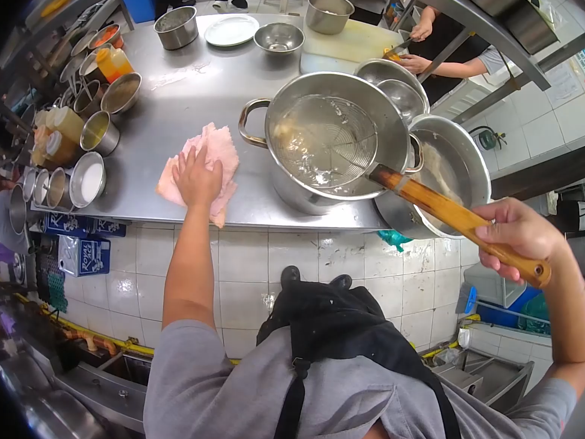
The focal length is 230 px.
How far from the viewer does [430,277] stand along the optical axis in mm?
1488

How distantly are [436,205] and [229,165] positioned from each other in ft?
1.489

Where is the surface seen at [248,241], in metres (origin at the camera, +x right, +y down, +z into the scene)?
(-0.263, 0.130, 1.375)

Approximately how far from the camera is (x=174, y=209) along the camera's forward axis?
1.893ft

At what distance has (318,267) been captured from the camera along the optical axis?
1.391 meters

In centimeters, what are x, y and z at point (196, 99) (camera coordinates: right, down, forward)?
(-29.2, -34.6, 57.4)

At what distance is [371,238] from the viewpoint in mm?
1489

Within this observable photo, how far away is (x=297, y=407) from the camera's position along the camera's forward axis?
0.165 m

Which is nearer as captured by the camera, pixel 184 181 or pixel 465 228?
pixel 465 228

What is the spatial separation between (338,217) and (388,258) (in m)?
1.068

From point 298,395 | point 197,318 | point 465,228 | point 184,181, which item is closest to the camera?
point 298,395

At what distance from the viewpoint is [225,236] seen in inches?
54.02

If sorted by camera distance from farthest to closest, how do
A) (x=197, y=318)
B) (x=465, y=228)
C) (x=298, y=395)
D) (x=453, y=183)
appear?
(x=453, y=183) > (x=197, y=318) > (x=465, y=228) > (x=298, y=395)

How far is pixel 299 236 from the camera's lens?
139.4cm

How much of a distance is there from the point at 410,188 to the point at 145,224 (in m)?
1.490

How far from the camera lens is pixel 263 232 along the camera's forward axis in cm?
138.0

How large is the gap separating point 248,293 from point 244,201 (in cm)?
91.5

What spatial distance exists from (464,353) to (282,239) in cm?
174.8

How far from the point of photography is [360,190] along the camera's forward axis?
0.421m

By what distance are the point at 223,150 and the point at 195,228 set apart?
0.231 m

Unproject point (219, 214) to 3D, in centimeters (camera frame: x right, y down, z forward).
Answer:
(-17.2, -1.2, 52.4)

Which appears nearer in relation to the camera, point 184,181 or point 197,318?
point 197,318
